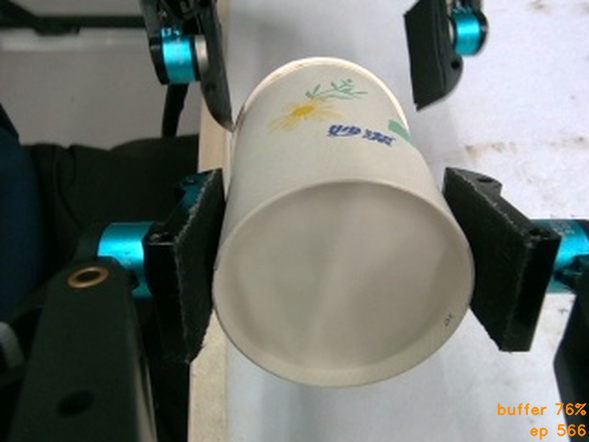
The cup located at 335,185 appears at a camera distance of 68 mm.
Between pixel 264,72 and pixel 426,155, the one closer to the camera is pixel 426,155.
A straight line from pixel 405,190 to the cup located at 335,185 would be 12 mm long.
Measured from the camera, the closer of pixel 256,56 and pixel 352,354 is pixel 352,354.
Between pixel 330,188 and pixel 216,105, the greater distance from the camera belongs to pixel 216,105.
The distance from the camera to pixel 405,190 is 70 mm.
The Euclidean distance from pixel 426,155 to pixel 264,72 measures 120 mm.
